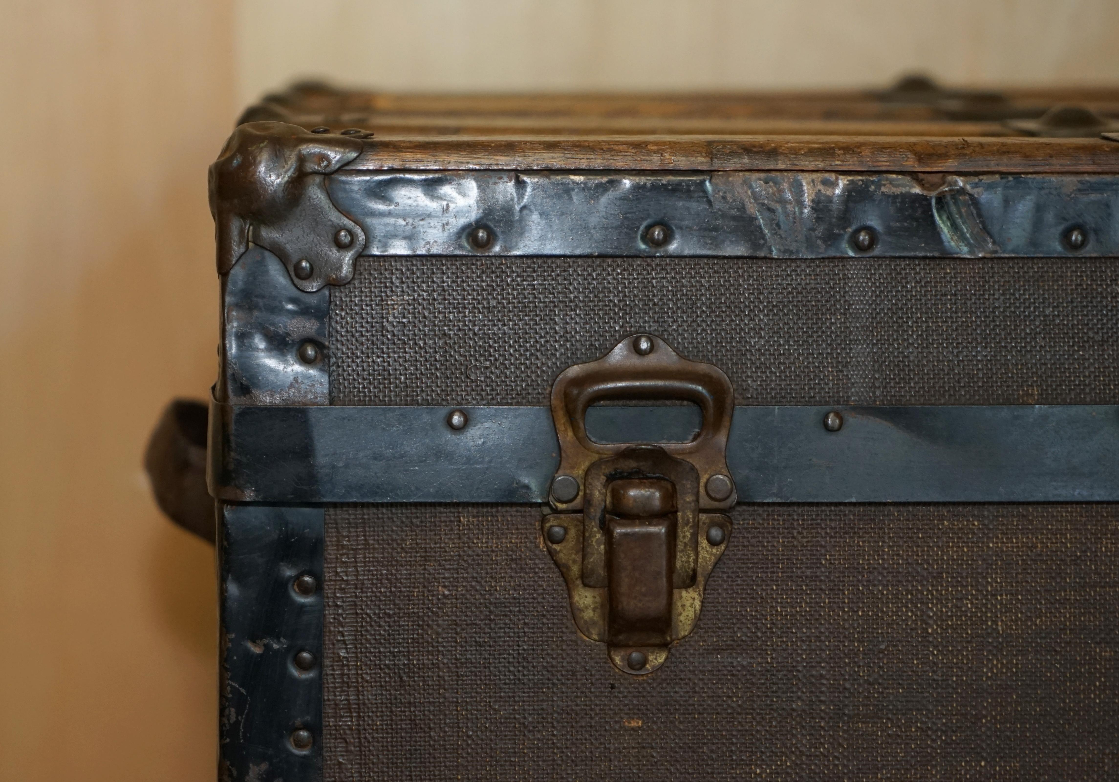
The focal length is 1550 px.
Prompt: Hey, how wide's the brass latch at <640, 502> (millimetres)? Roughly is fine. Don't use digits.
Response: Sixty-two millimetres.

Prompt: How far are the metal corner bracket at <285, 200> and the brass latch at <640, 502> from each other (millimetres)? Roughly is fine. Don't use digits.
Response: One hundred fifty-seven millimetres.

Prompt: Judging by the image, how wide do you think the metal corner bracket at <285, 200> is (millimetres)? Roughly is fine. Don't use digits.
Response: Fifty-eight millimetres.

